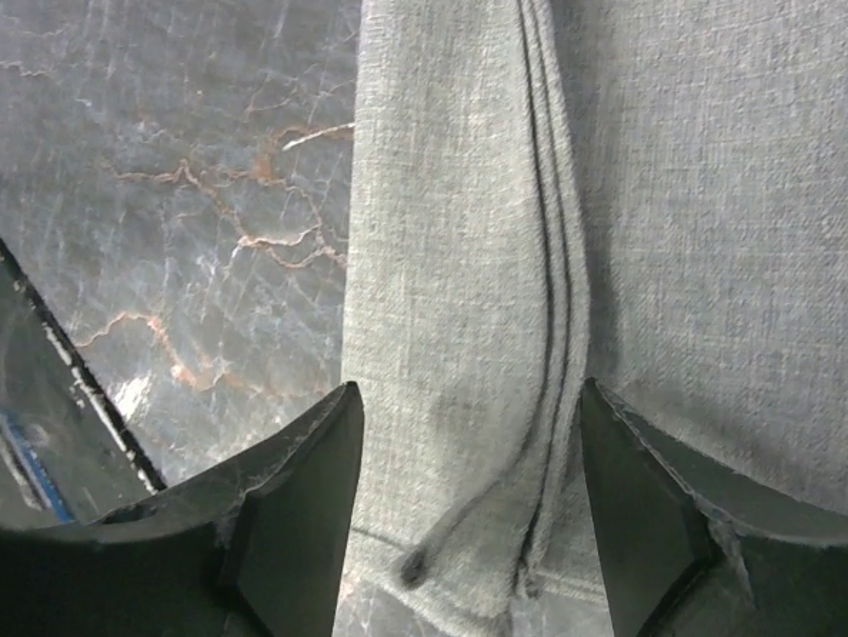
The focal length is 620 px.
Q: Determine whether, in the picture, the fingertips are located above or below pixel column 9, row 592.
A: Above.
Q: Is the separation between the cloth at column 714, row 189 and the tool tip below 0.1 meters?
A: Yes.
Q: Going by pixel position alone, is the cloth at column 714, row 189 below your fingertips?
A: No.
